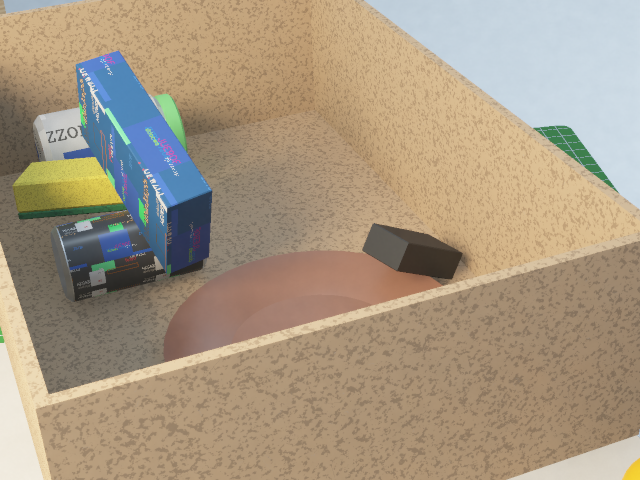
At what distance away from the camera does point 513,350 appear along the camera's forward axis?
2.295 feet

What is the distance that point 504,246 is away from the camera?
2.953 feet

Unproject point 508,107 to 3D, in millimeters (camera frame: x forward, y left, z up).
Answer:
(2897, -491, 345)

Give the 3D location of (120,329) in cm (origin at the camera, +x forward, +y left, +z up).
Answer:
(91.7, 16.5, -7.4)

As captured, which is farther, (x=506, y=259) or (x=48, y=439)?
(x=506, y=259)

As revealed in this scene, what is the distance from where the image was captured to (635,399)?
0.77 metres

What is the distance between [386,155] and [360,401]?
0.46 metres

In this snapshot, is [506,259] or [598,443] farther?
[506,259]

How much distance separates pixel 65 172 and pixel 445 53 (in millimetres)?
2357

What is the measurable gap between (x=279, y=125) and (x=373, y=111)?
6.43 inches

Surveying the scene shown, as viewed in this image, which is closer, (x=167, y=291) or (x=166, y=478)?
(x=166, y=478)

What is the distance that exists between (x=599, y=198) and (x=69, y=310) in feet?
1.49

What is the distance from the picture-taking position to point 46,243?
103.5 centimetres

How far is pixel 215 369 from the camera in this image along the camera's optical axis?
0.61 meters

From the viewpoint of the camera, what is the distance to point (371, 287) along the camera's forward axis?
0.94 m

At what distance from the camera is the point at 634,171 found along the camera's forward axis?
2.59 m

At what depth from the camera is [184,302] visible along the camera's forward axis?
920 millimetres
